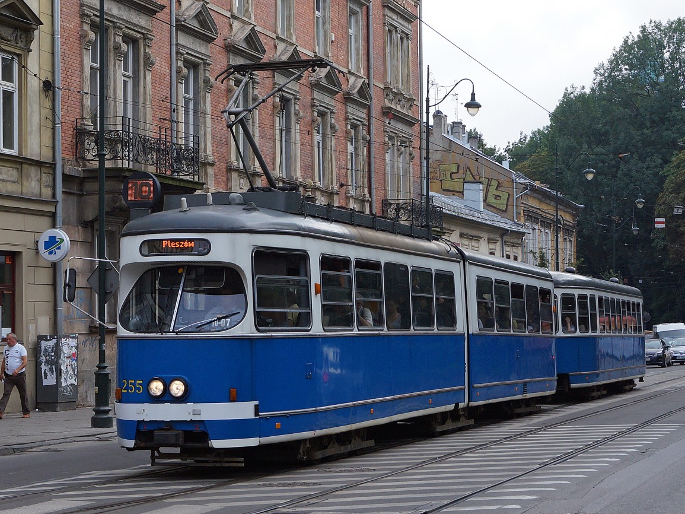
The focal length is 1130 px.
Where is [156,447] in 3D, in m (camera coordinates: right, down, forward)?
(-1.94, 2.00, 11.79)

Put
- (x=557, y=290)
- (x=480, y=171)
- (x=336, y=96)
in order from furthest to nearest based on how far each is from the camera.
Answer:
(x=480, y=171)
(x=336, y=96)
(x=557, y=290)

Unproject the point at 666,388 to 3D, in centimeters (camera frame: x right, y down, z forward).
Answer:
(910, 368, 3161)

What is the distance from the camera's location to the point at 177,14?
27.1 meters

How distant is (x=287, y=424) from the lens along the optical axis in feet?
39.9

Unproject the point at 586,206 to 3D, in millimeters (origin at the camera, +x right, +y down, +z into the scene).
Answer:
(17075, -3502, 78746)

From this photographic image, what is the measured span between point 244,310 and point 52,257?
32.4ft

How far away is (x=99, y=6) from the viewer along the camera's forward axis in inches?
820

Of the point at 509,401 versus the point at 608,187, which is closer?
the point at 509,401

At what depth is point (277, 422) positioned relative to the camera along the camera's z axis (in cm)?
1198

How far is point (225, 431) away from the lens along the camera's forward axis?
11.5 m

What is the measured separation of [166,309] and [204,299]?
422mm

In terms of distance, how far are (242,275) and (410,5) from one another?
32.2 m

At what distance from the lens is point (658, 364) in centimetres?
5355

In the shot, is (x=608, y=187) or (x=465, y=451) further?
(x=608, y=187)

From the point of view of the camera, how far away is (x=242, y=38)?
97.7 feet

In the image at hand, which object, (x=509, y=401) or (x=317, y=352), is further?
(x=509, y=401)

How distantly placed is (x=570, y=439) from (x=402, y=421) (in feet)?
8.61

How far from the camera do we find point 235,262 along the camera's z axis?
11.9 metres

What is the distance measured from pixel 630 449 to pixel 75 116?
1398 centimetres

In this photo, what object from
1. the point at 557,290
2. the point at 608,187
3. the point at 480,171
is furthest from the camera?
the point at 608,187

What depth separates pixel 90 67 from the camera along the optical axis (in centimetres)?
2406

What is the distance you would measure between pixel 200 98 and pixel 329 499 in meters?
19.3
